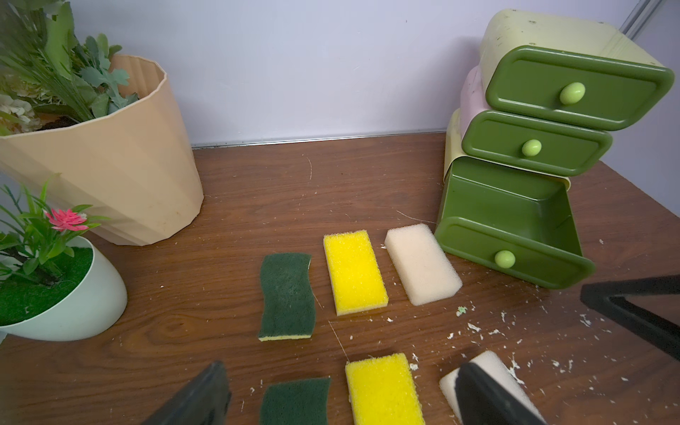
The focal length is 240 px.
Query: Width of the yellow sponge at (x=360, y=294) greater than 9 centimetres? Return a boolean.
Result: false
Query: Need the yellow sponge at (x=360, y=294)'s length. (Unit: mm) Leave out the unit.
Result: 111
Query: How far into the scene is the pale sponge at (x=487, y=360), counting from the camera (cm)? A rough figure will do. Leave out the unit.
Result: 27
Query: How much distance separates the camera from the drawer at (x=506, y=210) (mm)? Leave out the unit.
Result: 447
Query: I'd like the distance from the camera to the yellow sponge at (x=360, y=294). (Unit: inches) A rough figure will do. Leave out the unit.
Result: 13
